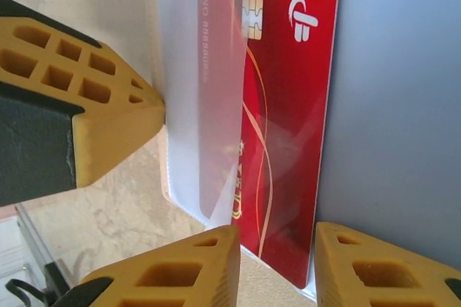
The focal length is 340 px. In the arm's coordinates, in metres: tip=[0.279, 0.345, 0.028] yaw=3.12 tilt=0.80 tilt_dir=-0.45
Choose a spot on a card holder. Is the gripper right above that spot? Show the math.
Card holder: pixel (417, 128)
Going straight down, the gripper lands at: (293, 231)
Error right in the picture ≈ 0.031 m
Error up in the picture ≈ 0.035 m
Picture right, in the arm's axes = (cos(yaw), sin(yaw)) = (cos(3.12), sin(3.12)) = (-1.000, 0.022)
Picture up, in the arm's axes = (-sin(yaw), cos(yaw)) = (-0.022, -1.000)
Move = error right · picture right + error up · picture up = 0.031 · (-1.000, 0.022) + 0.035 · (-0.022, -1.000) = (-0.032, -0.034) m
Target = tip + move = (0.279, 0.345) + (-0.032, -0.034) = (0.247, 0.311) m
Length of the move = √((-0.032)² + (-0.034)²) = 0.047 m
Lined up (within 0.02 m)? 0.047 ≥ 0.02, so no
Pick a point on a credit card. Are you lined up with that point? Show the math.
Credit card: pixel (278, 110)
Going straight down, the gripper lands at: (293, 231)
Error right in the picture ≈ -0.004 m
Error up in the picture ≈ 0.036 m
Picture right, in the arm's axes = (cos(yaw), sin(yaw)) = (cos(3.12), sin(3.12)) = (-1.000, 0.022)
Picture up, in the arm's axes = (-sin(yaw), cos(yaw)) = (-0.022, -1.000)
Move = error right · picture right + error up · picture up = -0.004 · (-1.000, 0.022) + 0.036 · (-0.022, -1.000) = (0.003, -0.036) m
Target = tip + move = (0.279, 0.345) + (0.003, -0.036) = (0.282, 0.309) m
Length of the move = √(0.003² + (-0.036)²) = 0.036 m
Lined up (within 0.02 m)? 0.036 ≥ 0.02, so no
